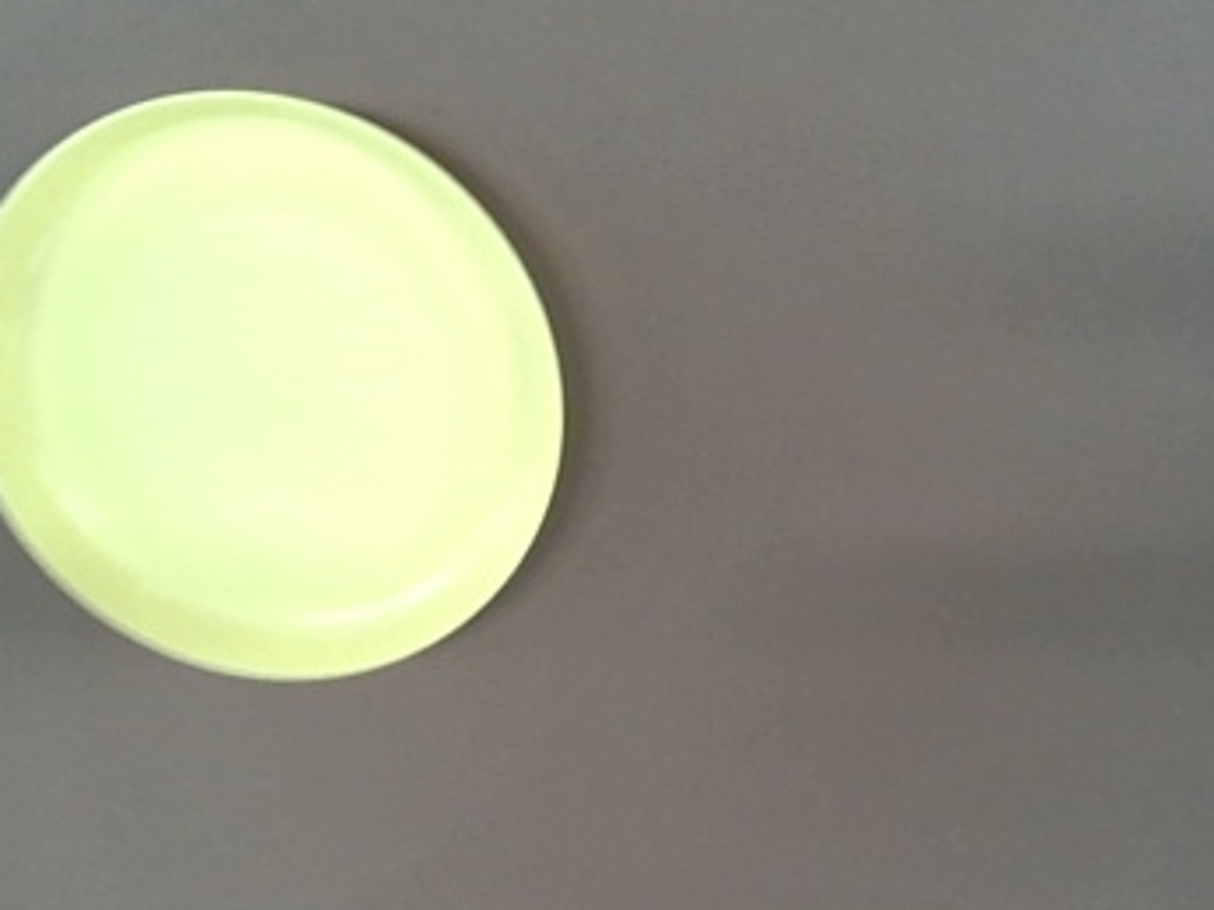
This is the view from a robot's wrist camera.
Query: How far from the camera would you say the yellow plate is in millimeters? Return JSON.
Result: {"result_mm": 433}
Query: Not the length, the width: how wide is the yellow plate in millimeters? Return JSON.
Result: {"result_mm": 188}
